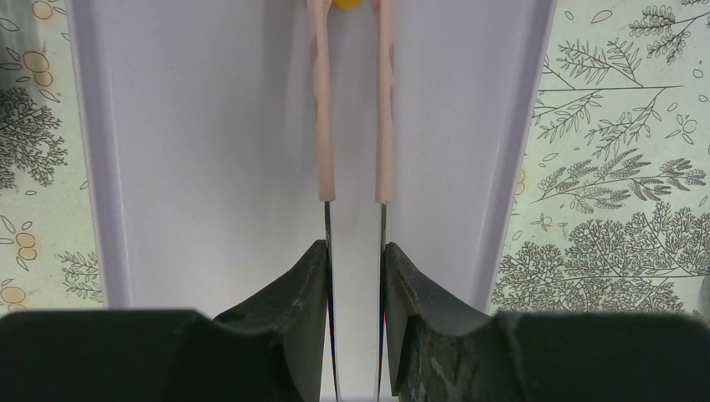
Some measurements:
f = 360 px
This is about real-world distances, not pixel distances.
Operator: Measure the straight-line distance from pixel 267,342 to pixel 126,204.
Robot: 18.6 centimeters
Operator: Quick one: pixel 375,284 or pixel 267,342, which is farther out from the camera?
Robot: pixel 375,284
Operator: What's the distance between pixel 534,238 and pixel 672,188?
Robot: 9.1 centimeters
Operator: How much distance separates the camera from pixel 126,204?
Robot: 19.4 centimeters
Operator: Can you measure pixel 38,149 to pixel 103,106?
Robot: 4.3 centimeters
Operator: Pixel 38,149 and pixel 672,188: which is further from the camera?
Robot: pixel 672,188
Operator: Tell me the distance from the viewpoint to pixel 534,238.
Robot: 22.3 centimeters
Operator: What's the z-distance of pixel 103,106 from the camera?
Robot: 17.9 centimeters
